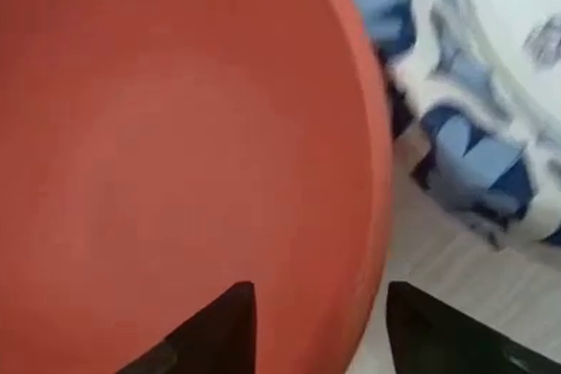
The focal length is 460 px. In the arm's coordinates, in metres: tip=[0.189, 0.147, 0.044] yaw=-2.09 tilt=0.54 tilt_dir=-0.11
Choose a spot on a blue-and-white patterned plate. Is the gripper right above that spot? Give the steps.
Blue-and-white patterned plate: at (560, 71)
Where the gripper would land: (338, 302)
Gap right in the picture ≈ 0.067 m
Gap up in the picture ≈ 0.065 m
Picture right, in the arm's axes = (cos(yaw), sin(yaw)) = (cos(-2.09), sin(-2.09)) = (-0.496, -0.868)
Picture up, in the arm's axes = (-sin(yaw), cos(yaw)) = (0.868, -0.496)
Move = gap right × picture right + gap up × picture up = 0.067 × (-0.496, -0.868) + 0.065 × (0.868, -0.496) = (0.023, -0.090) m
Target = tip + move = (0.189, 0.147) + (0.023, -0.090) = (0.212, 0.057) m
Distance to move = √(0.023² + (-0.090)²) = 0.093 m
Lined up (within 0.02 m)? 0.093 ≥ 0.02, so no
